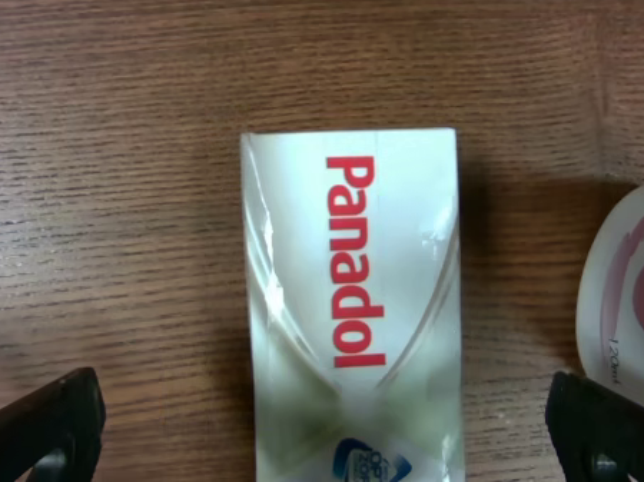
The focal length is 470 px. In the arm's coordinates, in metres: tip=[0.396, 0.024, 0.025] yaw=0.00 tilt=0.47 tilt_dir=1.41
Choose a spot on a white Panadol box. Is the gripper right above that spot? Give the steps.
White Panadol box: at (349, 190)
Where the gripper would land: (333, 377)
Gap right in the image ~ 0.004 m
Gap up in the image ~ 0.043 m
Image right, in the arm's axes = (cos(yaw), sin(yaw)) = (cos(0.00), sin(0.00)) = (1.000, 0.000)
Image up, in the arm's axes = (-sin(yaw), cos(yaw)) = (0.000, 1.000)
Move = gap right * image right + gap up * image up = 0.004 * (1.000, 0.000) + 0.043 * (0.000, 1.000) = (0.004, 0.043) m
New position = tip + move = (0.396, 0.024) + (0.004, 0.043) = (0.400, 0.067) m
Distance to move = sqrt(0.004**2 + 0.043**2) = 0.043 m
Lined up (within 0.02 m)? 0.043 >= 0.02, so no
